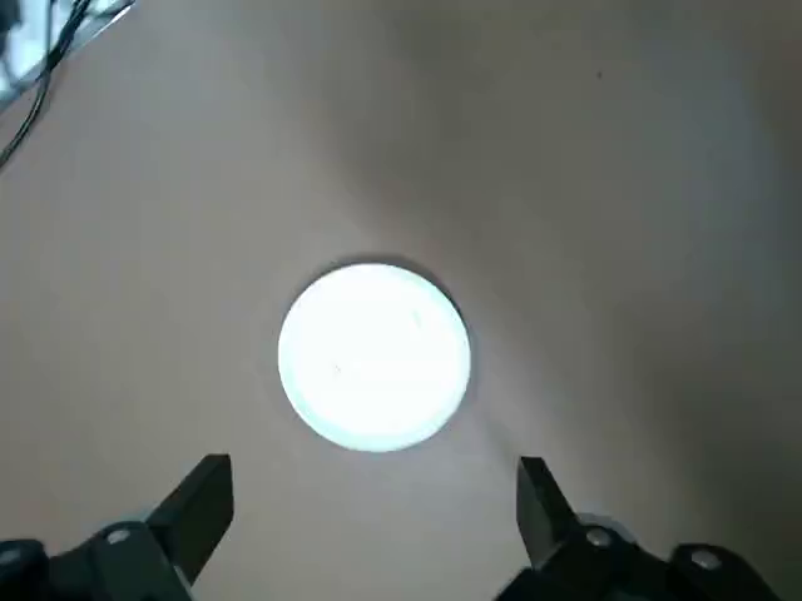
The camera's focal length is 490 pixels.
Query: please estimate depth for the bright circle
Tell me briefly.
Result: Looks like 47.9 cm.
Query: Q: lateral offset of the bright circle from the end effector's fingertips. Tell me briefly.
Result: 2.6 cm left.
